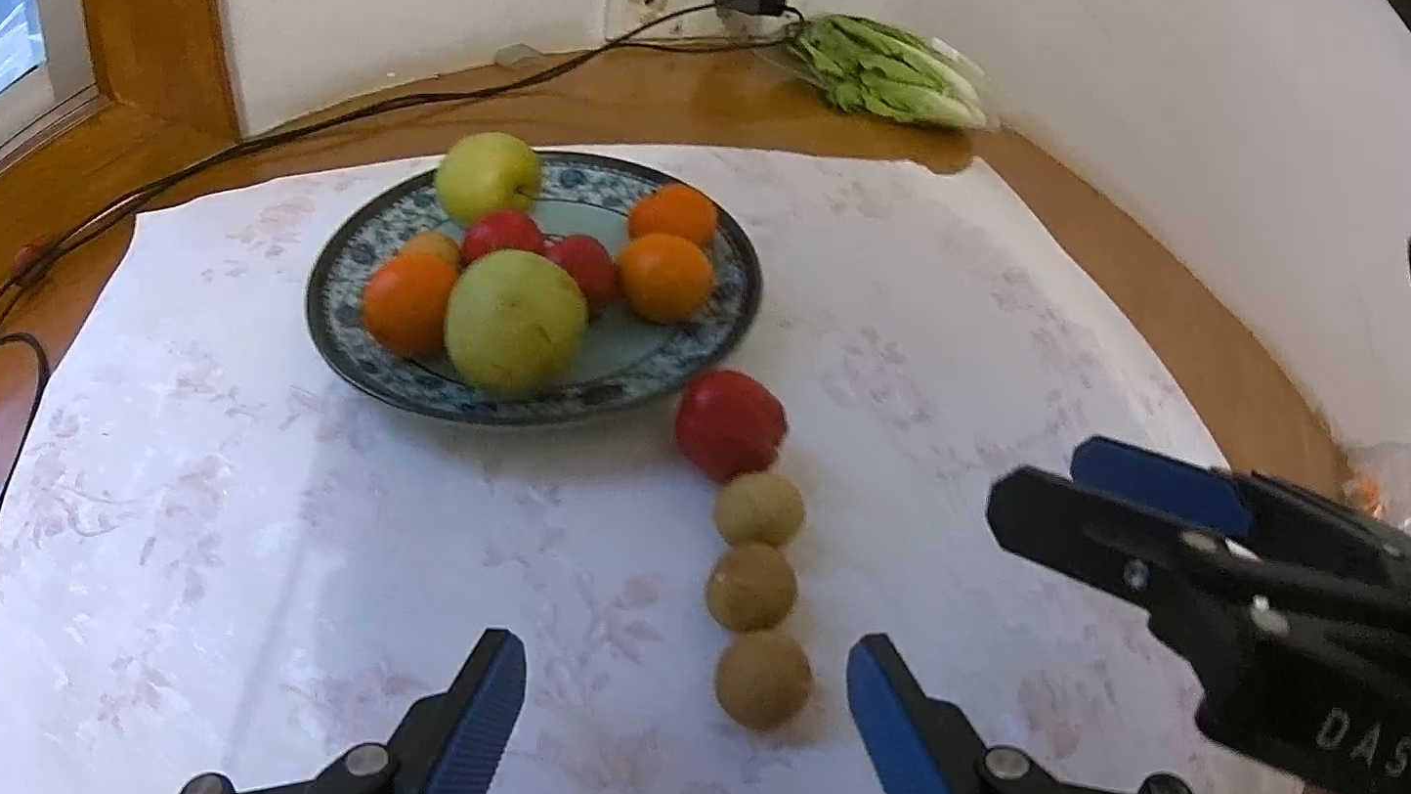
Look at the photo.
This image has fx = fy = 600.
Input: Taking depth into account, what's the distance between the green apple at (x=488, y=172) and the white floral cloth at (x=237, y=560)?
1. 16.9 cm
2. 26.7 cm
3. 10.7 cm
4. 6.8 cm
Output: 1
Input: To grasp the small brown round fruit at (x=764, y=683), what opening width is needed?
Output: 2.4 cm.
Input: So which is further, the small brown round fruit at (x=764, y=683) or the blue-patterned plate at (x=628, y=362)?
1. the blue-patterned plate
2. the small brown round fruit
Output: 1
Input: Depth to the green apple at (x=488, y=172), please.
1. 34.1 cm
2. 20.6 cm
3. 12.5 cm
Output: 2
